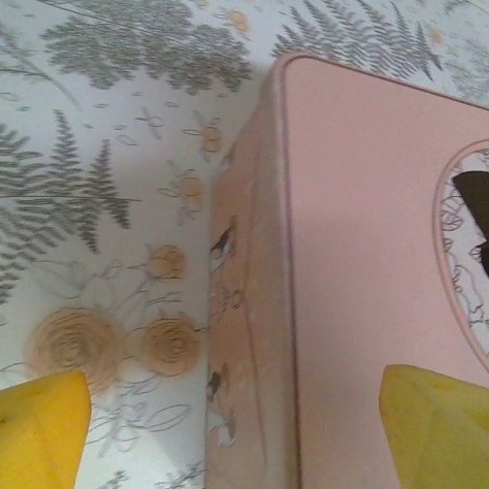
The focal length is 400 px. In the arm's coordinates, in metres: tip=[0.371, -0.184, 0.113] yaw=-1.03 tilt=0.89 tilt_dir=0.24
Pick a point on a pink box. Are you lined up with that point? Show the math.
Pink box: at (358, 252)
Spot straight below the gripper: (160, 397)
Offset right in the image ~ 0.044 m
Offset up in the image ~ 0.041 m
Image right, in the arm's axes = (cos(yaw), sin(yaw)) = (cos(-1.03), sin(-1.03)) = (0.515, -0.857)
Image up, in the arm's axes = (-sin(yaw), cos(yaw)) = (0.857, 0.515)
Move = offset right * image right + offset up * image up = 0.044 * (0.515, -0.857) + 0.041 * (0.857, 0.515) = (0.058, -0.017) m
Goal = tip + move = (0.371, -0.184) + (0.058, -0.017) = (0.429, -0.201) m
Distance to move = sqrt(0.058**2 + (-0.017)**2) = 0.060 m
Lined up (within 0.02 m)? 0.060 >= 0.02, so no
